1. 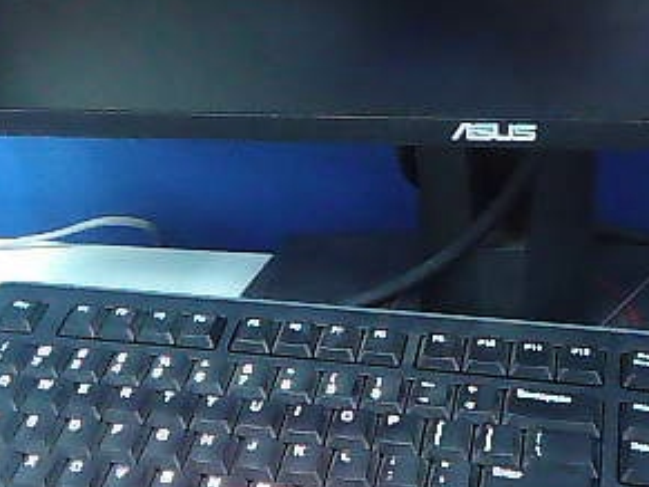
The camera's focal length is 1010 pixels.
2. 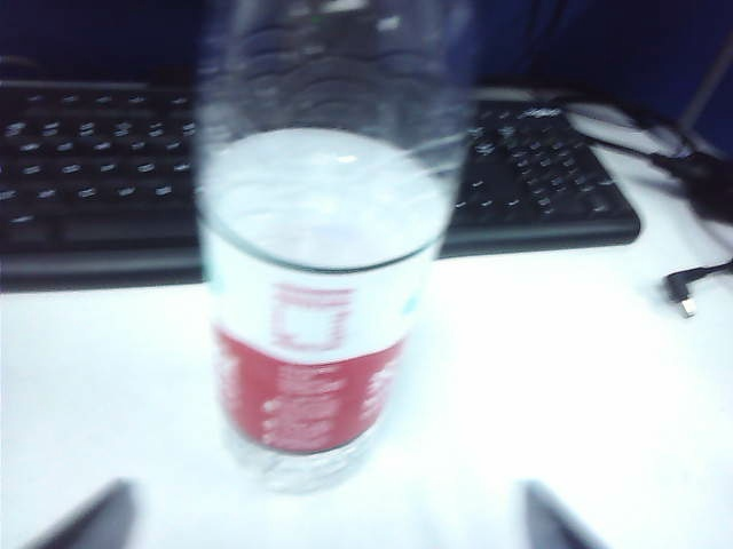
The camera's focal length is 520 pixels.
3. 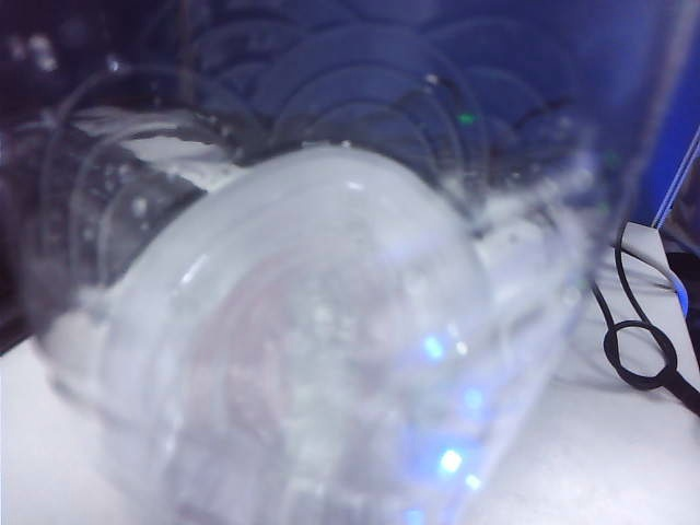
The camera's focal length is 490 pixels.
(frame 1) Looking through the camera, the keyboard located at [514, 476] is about 37.2 centimeters away.
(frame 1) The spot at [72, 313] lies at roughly 47.3 centimeters from the camera.
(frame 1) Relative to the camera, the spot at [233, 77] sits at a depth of 37.4 centimeters.
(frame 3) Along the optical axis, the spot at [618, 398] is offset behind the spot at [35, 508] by 7.9 centimeters.
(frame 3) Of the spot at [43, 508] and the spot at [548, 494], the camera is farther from the spot at [548, 494].
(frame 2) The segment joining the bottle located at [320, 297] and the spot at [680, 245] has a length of 33.7 centimeters.
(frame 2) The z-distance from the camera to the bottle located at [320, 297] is 12.9 centimeters.
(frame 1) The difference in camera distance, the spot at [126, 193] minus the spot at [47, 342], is 12.9 centimeters.
